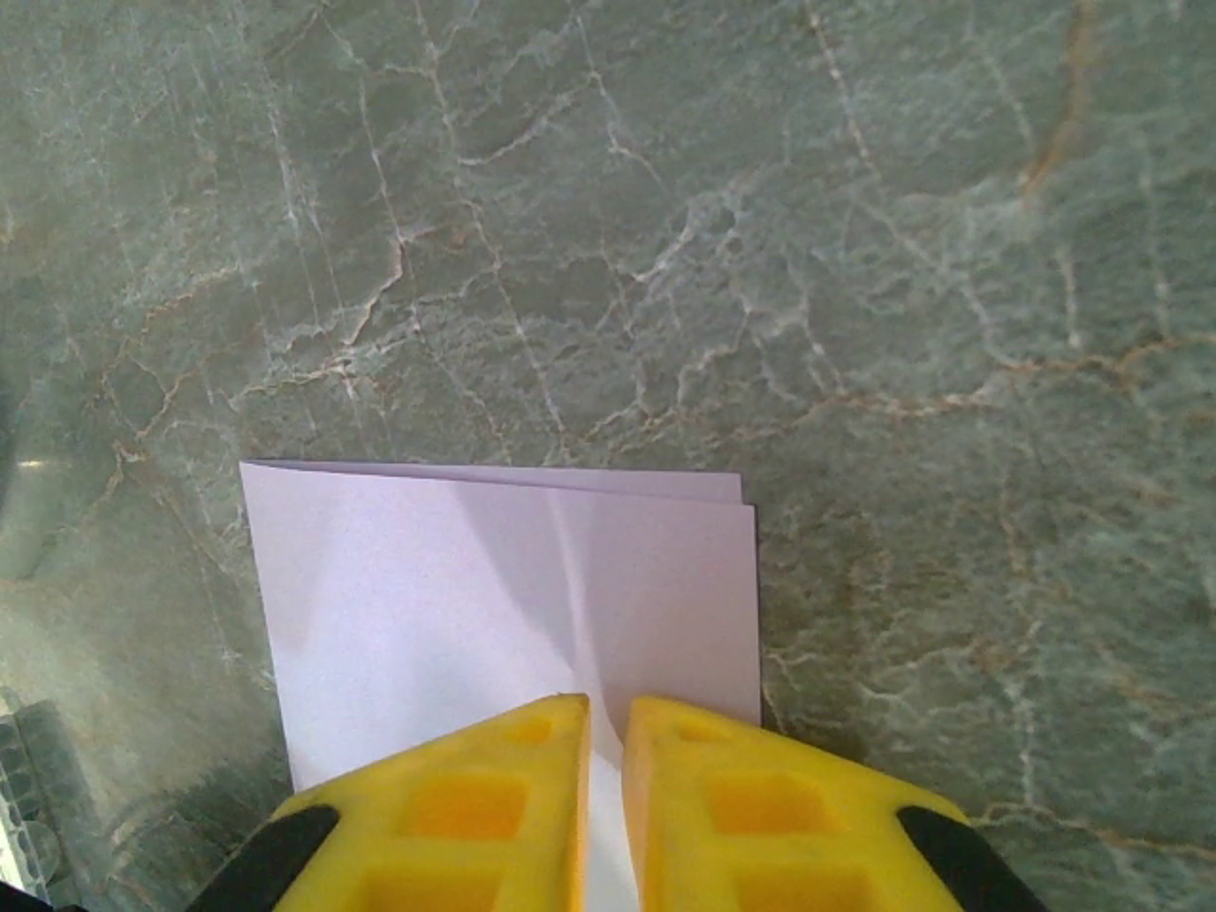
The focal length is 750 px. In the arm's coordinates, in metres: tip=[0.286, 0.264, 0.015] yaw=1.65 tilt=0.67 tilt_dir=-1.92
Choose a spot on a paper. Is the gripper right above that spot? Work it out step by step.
Paper: at (441, 599)
Going straight down, the gripper lands at: (621, 727)
Gap right in the picture ≈ -0.032 m
Gap up in the picture ≈ 0.010 m
Picture right, in the arm's axes = (cos(yaw), sin(yaw)) = (cos(1.65), sin(1.65)) = (-0.079, 0.997)
Picture up, in the arm's axes = (-sin(yaw), cos(yaw)) = (-0.997, -0.079)
Move = gap right × picture right + gap up × picture up = -0.032 × (-0.079, 0.997) + 0.010 × (-0.997, -0.079) = (-0.007, -0.033) m
New position = tip + move = (0.286, 0.264) + (-0.007, -0.033) = (0.279, 0.231) m
Distance to move = √((-0.007)² + (-0.033)²) = 0.034 m
Lined up (within 0.02 m)? 0.034 ≥ 0.02, so no
